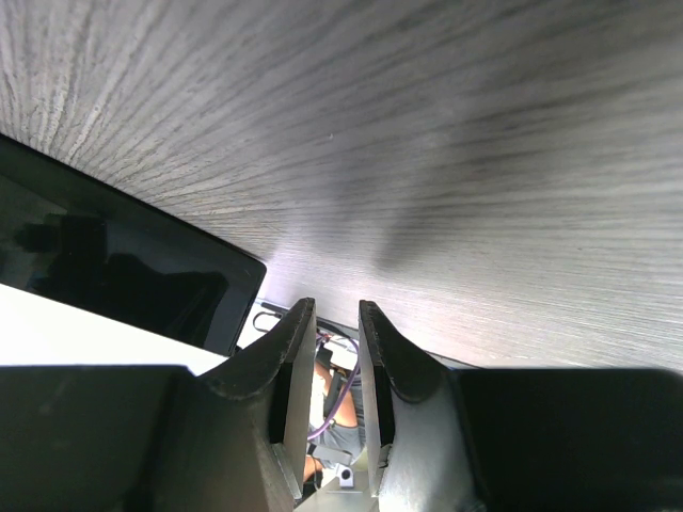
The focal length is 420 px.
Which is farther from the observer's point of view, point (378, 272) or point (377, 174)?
point (378, 272)

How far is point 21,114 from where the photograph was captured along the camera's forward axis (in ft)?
0.38

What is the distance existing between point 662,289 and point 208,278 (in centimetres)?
17.7

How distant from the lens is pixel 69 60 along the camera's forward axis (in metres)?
0.07

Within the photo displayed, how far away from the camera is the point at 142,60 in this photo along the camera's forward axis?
0.197 feet

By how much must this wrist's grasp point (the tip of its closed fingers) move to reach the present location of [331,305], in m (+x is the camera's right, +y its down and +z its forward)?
(-0.006, 0.021, 0.178)

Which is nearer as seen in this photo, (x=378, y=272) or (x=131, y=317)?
(x=378, y=272)

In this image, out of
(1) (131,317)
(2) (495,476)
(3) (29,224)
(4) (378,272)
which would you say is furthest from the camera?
(1) (131,317)

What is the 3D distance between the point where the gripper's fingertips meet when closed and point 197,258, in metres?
0.08

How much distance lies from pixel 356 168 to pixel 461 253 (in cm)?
3.5

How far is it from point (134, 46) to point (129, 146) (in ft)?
0.18

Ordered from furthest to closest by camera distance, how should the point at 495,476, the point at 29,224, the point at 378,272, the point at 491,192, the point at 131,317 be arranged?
the point at 131,317, the point at 29,224, the point at 378,272, the point at 491,192, the point at 495,476

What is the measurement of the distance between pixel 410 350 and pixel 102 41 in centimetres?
8.1

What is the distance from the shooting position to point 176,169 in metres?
0.11

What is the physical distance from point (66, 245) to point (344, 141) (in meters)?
0.16

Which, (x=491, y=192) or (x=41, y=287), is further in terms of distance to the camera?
(x=41, y=287)

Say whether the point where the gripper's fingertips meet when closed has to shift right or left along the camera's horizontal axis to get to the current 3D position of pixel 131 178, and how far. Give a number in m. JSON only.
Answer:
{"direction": "left", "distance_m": 0.070}

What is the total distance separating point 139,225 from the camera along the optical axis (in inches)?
7.18

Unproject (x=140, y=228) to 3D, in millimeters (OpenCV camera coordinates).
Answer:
(-89, -12, 183)

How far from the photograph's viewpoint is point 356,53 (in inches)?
1.67

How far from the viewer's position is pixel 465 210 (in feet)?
0.23

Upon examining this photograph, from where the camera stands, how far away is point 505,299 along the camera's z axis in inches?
4.49

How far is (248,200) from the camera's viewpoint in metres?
0.11

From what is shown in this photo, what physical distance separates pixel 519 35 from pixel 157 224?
181 millimetres

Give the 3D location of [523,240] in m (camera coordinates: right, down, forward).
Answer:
(0.031, -0.003, 0.072)

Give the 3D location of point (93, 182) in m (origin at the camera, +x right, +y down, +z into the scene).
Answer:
(-0.103, -0.030, 0.171)

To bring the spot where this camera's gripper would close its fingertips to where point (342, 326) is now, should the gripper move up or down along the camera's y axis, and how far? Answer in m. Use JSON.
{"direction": "down", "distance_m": 0.080}
